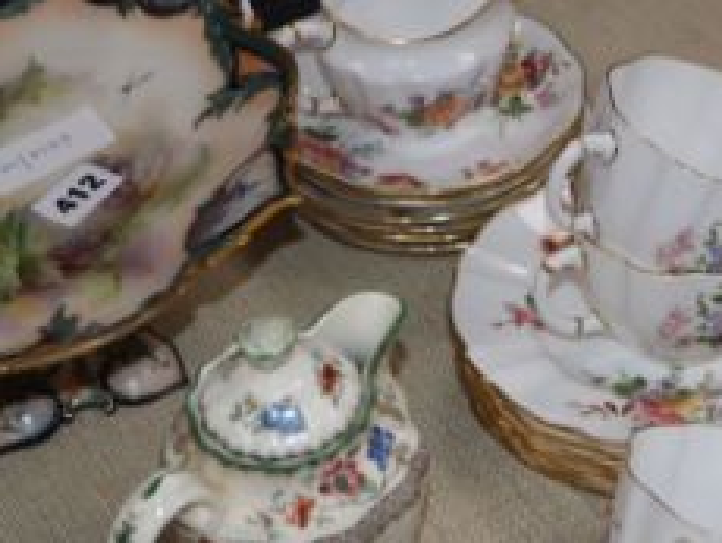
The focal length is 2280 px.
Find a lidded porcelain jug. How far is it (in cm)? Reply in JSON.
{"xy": [287, 497], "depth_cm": 70.1}
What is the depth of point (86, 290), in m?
0.789
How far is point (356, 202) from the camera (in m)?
0.908
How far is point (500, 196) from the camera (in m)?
0.904
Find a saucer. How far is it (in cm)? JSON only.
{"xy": [626, 378], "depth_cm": 82.4}
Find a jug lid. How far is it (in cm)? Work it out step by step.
Pixel: (277, 397)
Opposite edges: (189, 409), (362, 387)
Apparent size = sqrt((362 - 189)^2 + (409 - 387)^2) = 174 px
Physical size ≈ 5.3 cm
Distance = focal length * physical size / apparent size = 2280 * 5.3 / 174 = 69.4 cm
